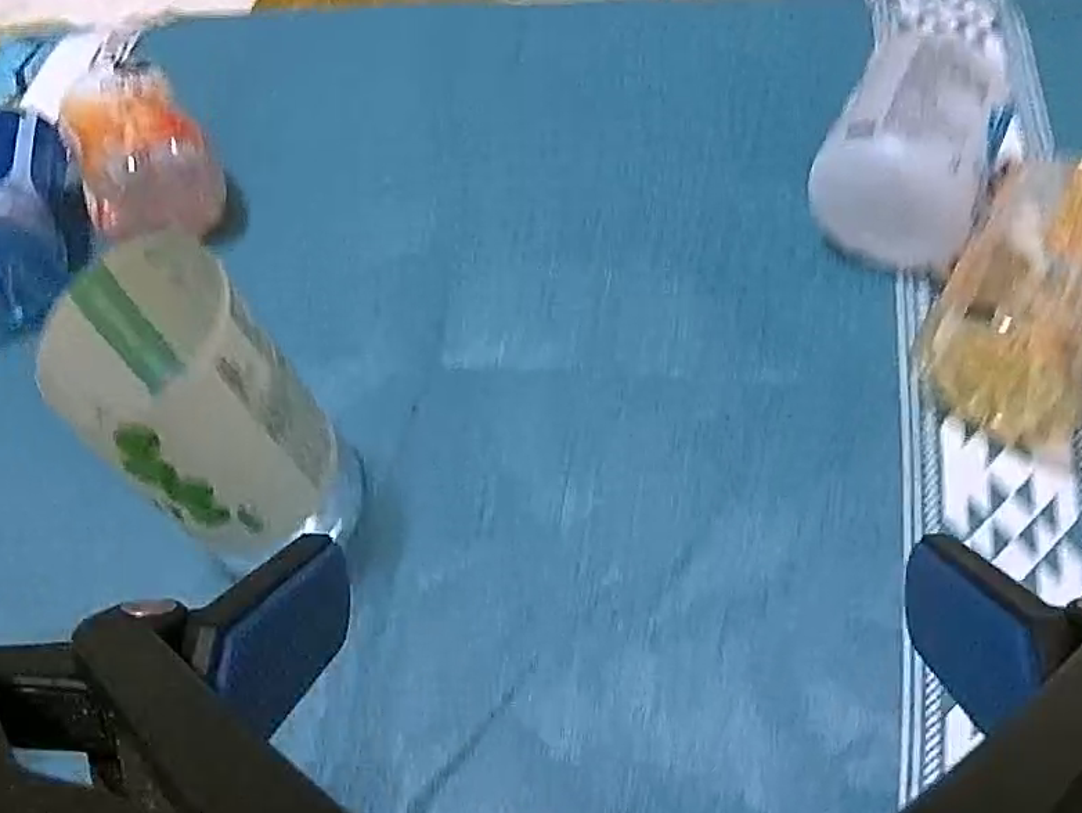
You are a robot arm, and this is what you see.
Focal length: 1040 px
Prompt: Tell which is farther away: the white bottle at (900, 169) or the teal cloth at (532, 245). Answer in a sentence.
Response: Of the white bottle at (900, 169) and the teal cloth at (532, 245), the one farther from the camera is the teal cloth.

